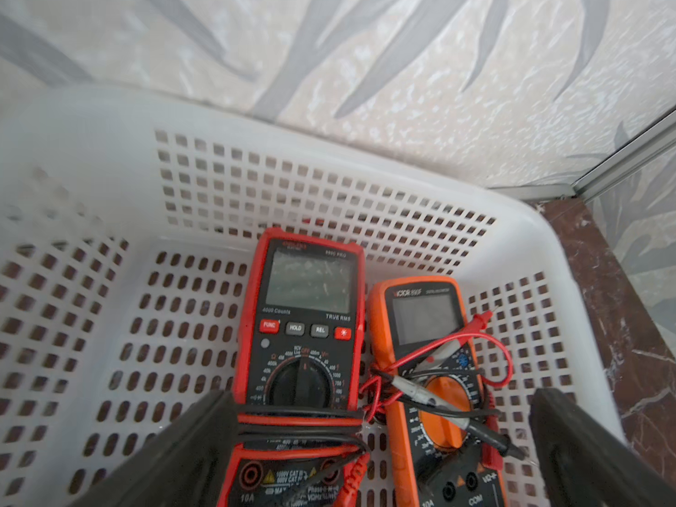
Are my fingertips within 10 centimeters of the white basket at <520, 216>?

no

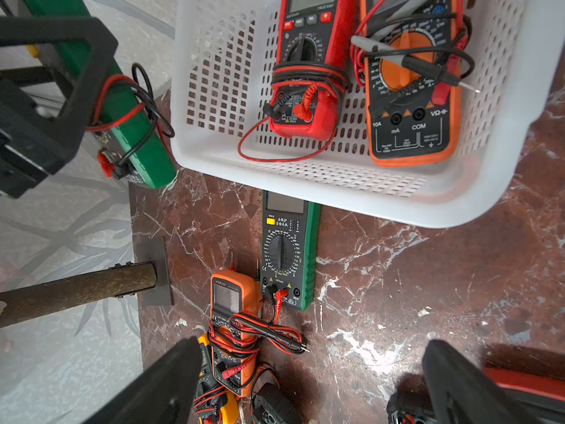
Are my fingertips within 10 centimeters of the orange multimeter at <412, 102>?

no

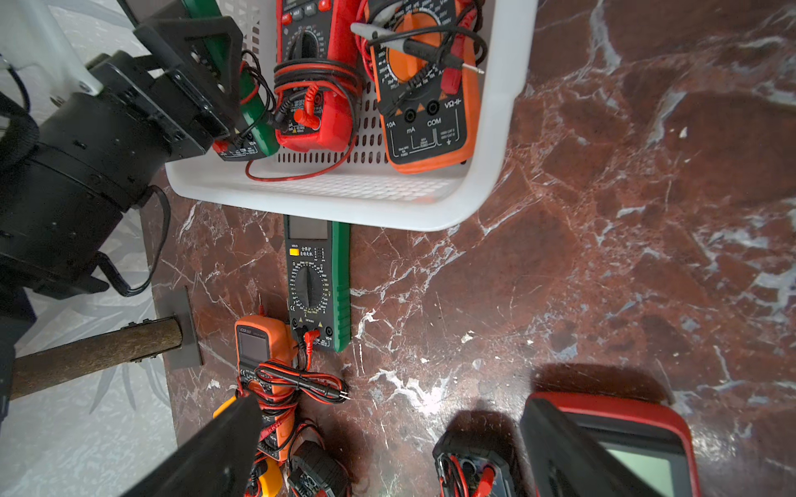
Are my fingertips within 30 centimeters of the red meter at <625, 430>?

yes

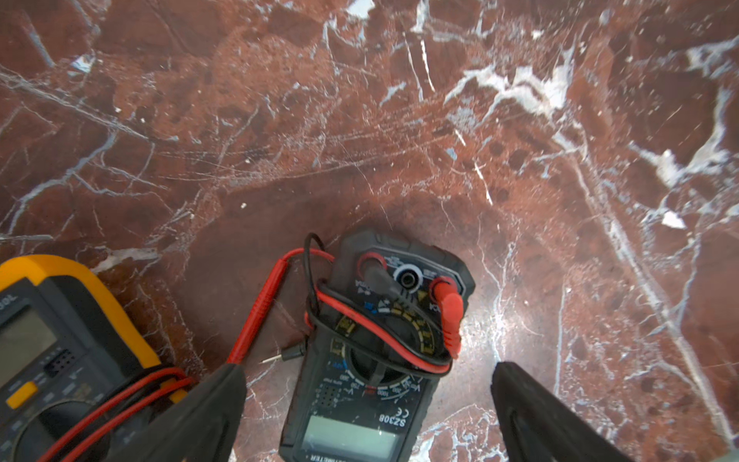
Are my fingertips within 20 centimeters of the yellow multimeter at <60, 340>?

yes

